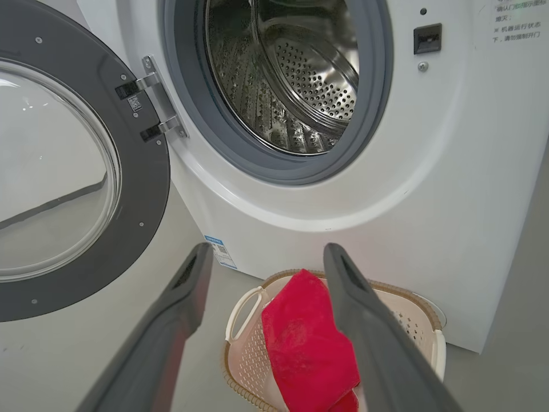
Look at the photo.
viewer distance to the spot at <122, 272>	494 millimeters
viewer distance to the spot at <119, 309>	736 millimeters
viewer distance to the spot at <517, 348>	437 millimeters
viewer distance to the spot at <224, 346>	420 millimeters
